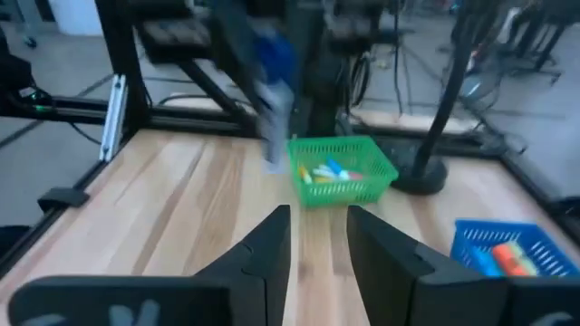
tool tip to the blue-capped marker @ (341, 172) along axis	0.356 meters
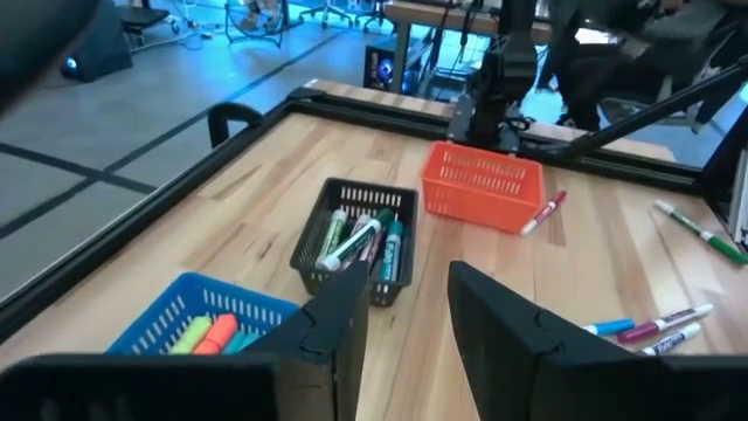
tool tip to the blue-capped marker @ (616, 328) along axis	0.215 meters
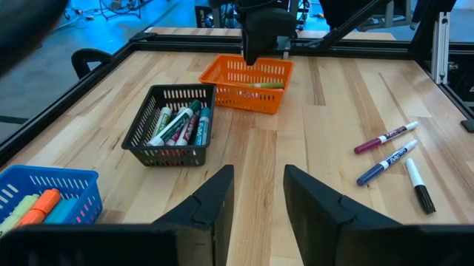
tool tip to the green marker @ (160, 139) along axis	0.217 meters
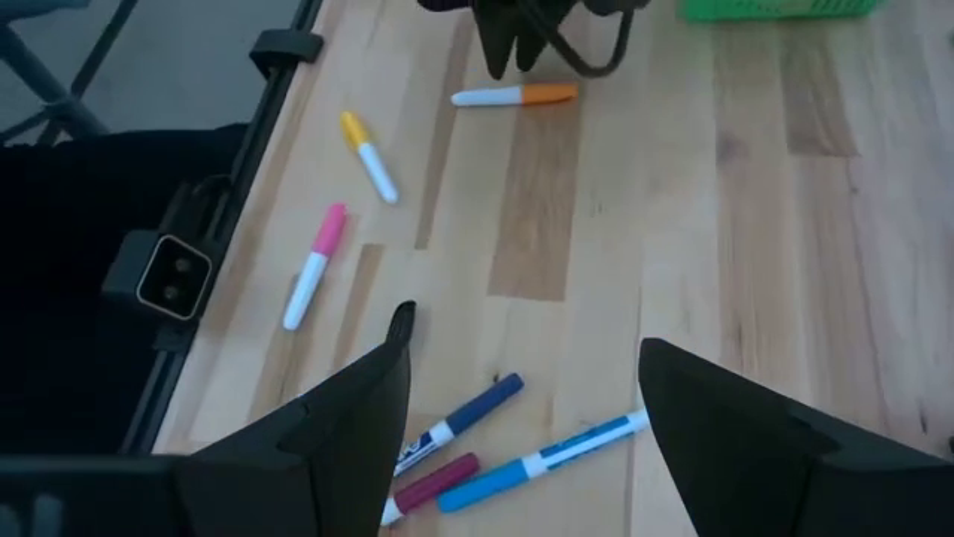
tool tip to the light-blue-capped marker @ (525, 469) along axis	0.096 meters
